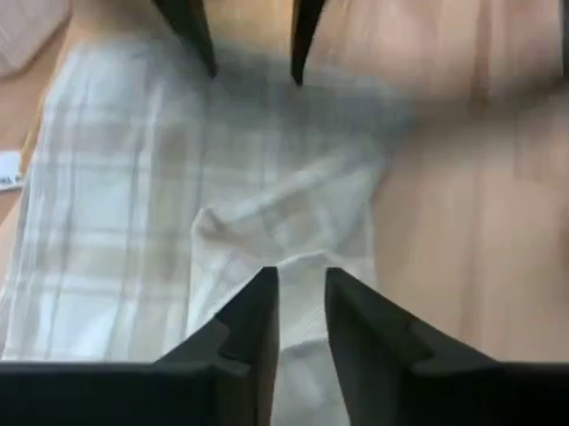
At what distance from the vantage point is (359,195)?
236 millimetres

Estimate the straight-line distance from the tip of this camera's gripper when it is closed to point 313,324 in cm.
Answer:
11.1

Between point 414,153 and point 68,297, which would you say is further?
point 414,153

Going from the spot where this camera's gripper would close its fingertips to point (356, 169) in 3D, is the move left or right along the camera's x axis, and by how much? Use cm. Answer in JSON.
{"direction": "right", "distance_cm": 3.9}

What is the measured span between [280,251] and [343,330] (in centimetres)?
13.5

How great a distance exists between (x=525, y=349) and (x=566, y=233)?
0.089m

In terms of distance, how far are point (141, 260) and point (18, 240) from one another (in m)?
0.082

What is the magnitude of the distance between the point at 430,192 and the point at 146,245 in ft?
0.639

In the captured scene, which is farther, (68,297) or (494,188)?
(494,188)

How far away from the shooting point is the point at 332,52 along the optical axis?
0.348m

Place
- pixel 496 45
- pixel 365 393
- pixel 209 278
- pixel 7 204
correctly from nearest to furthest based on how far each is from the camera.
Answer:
1. pixel 365 393
2. pixel 209 278
3. pixel 7 204
4. pixel 496 45

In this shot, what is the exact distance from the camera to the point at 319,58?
345mm

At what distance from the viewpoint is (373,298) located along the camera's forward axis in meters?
0.085

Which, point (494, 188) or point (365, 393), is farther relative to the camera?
point (494, 188)

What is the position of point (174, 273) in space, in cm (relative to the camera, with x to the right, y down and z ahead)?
(-6.2, 3.5, 21.4)

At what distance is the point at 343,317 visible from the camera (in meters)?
0.085

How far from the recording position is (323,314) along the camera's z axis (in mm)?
216

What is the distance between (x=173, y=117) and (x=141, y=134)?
2.1cm

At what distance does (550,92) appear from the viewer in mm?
324

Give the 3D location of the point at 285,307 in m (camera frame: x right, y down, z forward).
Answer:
(0.000, 0.053, 0.216)

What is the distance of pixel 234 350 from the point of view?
6.0 cm

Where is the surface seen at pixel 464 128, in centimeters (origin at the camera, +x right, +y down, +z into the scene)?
(14.0, -6.6, 30.5)

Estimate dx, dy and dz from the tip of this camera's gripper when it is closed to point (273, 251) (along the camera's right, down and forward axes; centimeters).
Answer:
(-1.2, 0.2, 11.1)

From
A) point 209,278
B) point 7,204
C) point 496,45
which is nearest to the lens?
point 209,278

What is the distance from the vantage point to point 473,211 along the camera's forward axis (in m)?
0.268

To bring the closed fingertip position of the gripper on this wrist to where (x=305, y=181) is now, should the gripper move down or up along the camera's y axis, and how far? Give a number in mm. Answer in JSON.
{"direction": "up", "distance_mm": 39}

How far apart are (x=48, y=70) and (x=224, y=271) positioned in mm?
276
